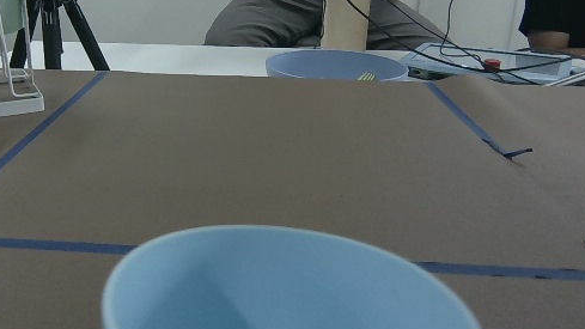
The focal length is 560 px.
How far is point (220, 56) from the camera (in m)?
1.238
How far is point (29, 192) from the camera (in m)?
0.388
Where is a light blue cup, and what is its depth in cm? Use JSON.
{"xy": [230, 314], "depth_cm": 17.4}
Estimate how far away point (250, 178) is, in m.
0.413
